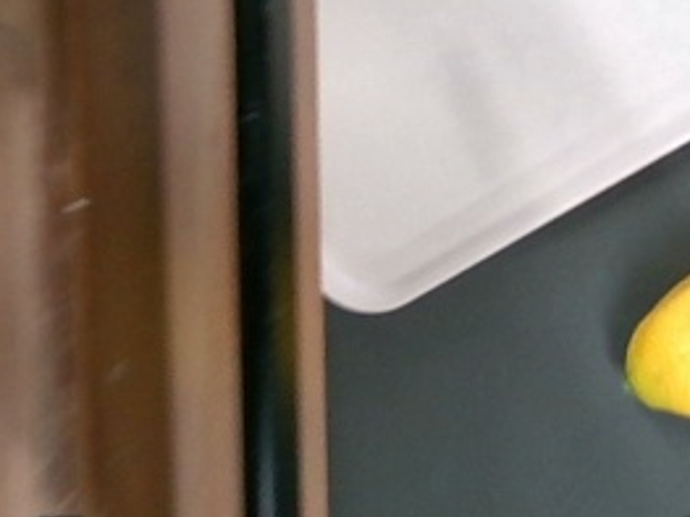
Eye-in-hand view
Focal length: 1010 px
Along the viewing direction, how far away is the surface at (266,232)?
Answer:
16.7 cm
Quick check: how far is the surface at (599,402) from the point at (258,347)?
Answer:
28.8 cm
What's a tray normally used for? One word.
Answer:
Carrying
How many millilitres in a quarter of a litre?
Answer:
250 millilitres
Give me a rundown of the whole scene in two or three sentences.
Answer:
A whitish tray with a rounded corner sits on a dark grey surface, running out of frame at the top right. A yellow, lemon-like object is partly visible at the right edge. The left side is filled by a blurry brown, copper-toned structure with a black vertical strip.
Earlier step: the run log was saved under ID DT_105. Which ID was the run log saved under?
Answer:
The run log was saved under ID DT_105.
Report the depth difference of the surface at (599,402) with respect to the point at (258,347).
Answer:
25.7 cm
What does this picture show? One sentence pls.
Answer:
A close view of a dark grey surface with part of a pale tray and a yellow, lemon-like object, next to a blurry brown structure on the left.
